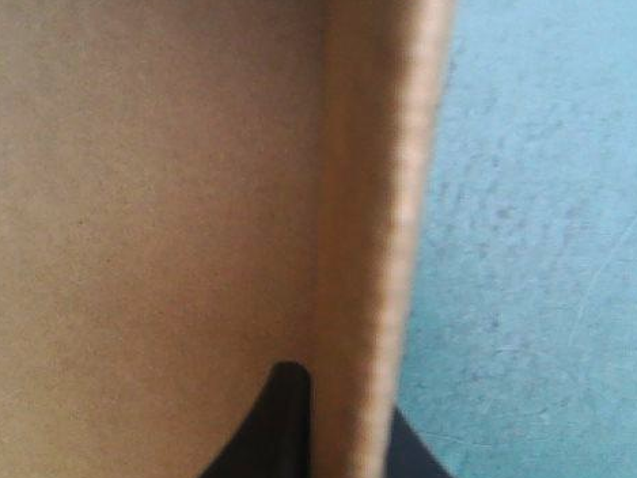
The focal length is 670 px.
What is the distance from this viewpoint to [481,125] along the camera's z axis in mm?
238

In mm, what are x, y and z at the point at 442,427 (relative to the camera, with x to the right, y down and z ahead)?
(44, 67, 241)

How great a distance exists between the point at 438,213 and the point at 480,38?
6.3 cm

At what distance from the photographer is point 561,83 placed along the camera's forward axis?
0.237m

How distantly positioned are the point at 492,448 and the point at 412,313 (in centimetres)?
5.6

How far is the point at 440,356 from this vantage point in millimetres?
241

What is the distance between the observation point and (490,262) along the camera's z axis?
239 mm

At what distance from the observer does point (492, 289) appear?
24.0cm

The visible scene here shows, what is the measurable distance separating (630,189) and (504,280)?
0.054 metres

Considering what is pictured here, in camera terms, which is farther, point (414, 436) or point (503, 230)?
point (503, 230)

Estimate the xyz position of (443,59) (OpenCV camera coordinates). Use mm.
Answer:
(44, -64, 238)

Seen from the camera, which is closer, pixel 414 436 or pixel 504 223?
pixel 414 436

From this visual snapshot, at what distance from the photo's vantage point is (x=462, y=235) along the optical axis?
23.9 centimetres

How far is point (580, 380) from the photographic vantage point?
0.240 meters

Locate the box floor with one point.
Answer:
(87, 215)

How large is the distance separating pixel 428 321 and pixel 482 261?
2.9 cm

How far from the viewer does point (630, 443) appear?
241 millimetres

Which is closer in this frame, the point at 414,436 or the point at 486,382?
the point at 414,436
